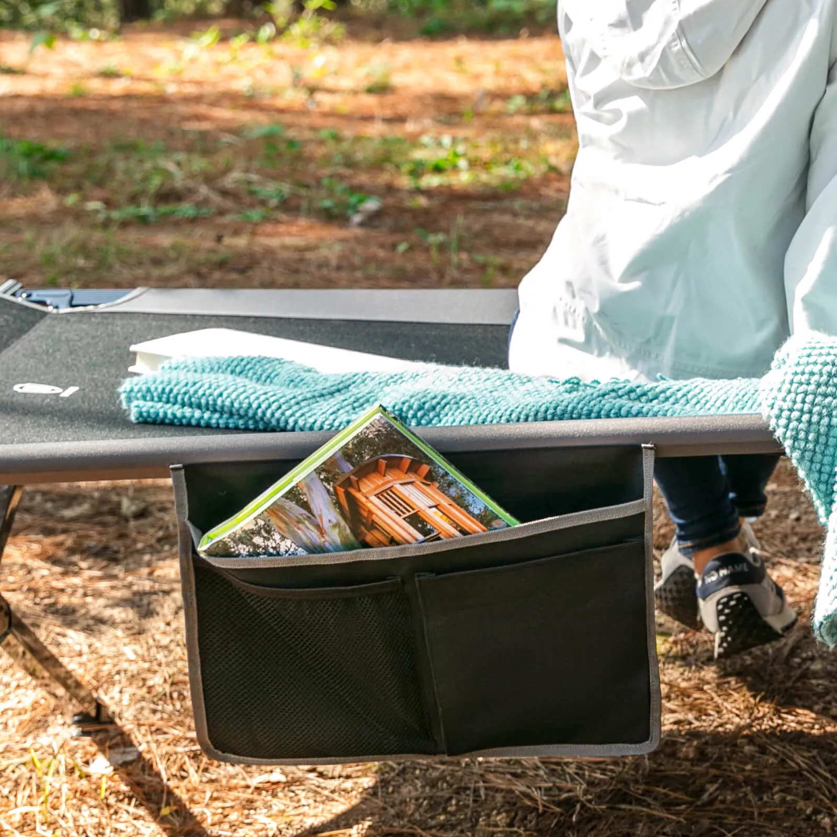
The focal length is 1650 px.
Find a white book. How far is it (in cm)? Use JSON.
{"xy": [261, 348], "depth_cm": 184.8}
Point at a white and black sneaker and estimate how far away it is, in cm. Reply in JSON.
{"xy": [684, 583], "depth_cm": 199.8}
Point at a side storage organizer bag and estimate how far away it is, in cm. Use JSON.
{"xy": [433, 623], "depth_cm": 150.6}
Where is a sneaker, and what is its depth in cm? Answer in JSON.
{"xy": [742, 603], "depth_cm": 189.1}
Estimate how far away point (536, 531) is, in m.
1.469
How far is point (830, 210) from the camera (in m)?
1.499
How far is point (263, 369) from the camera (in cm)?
169.0
